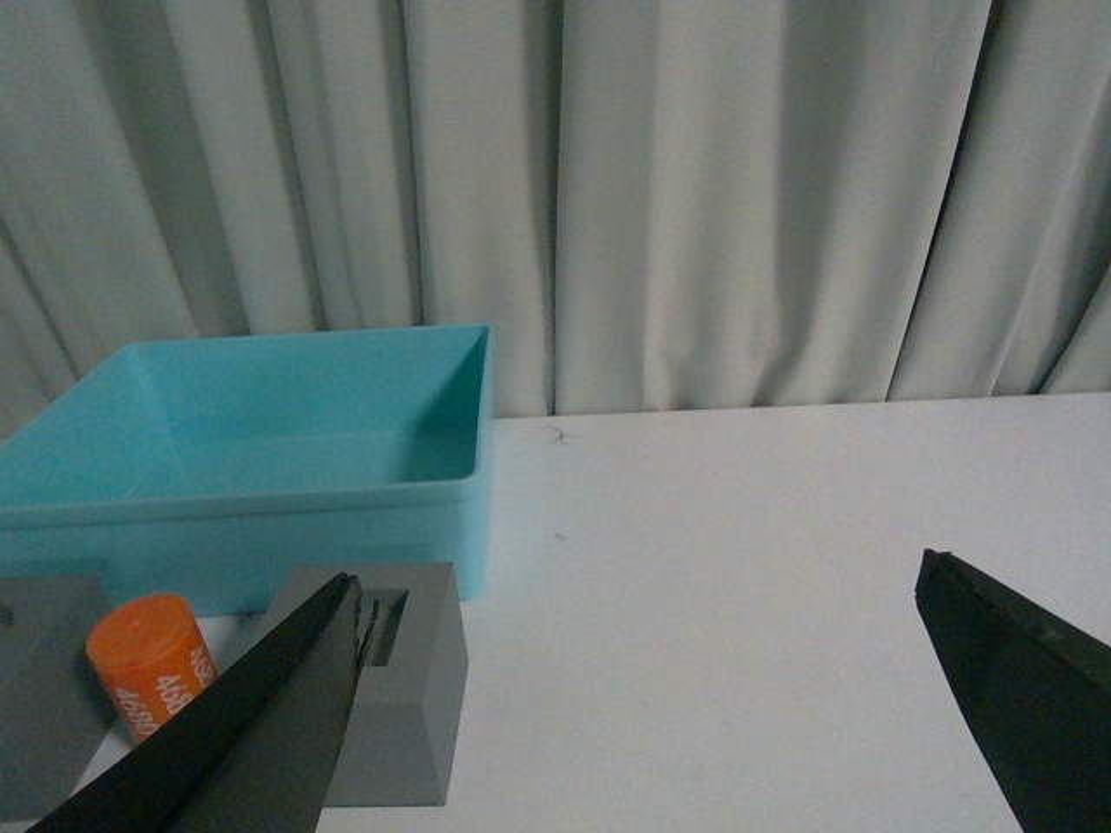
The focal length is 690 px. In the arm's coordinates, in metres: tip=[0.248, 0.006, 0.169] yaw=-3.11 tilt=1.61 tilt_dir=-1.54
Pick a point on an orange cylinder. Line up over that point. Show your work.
Orange cylinder: pixel (148, 667)
Going straight down, the gripper lands: below the image
Gap right in the image ≈ -0.207 m
Gap up in the image ≈ 0.155 m
Image right, in the arm's axes = (cos(yaw), sin(yaw)) = (cos(-3.11), sin(-3.11)) = (-1.000, -0.032)
Image up, in the arm's axes = (-sin(yaw), cos(yaw)) = (0.032, -1.000)
Move = gap right * image right + gap up * image up = -0.207 * (-1.000, -0.032) + 0.155 * (0.032, -1.000) = (0.212, -0.148) m
Target = tip + move = (0.248, 0.006) + (0.212, -0.148) = (0.460, -0.142) m
Distance to move = sqrt(0.212^2 + (-0.148)^2) = 0.259 m
Lined up before the move (within 0.02 m)? 0.259 >= 0.02, so no
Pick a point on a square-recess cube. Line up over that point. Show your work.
Square-recess cube: pixel (408, 686)
Going straight down, the gripper lands: below the image
Gap right in the image ≈ -0.078 m
Gap up in the image ≈ 0.135 m
Image right, in the arm's axes = (cos(yaw), sin(yaw)) = (cos(-3.11), sin(-3.11)) = (-1.000, -0.032)
Image up, in the arm's axes = (-sin(yaw), cos(yaw)) = (0.032, -1.000)
Move = gap right * image right + gap up * image up = -0.078 * (-1.000, -0.032) + 0.135 * (0.032, -1.000) = (0.082, -0.133) m
Target = tip + move = (0.248, 0.006) + (0.082, -0.133) = (0.330, -0.127) m
Distance to move = sqrt(0.082^2 + (-0.133)^2) = 0.156 m
Lined up before the move (within 0.02 m)? 0.156 >= 0.02, so no
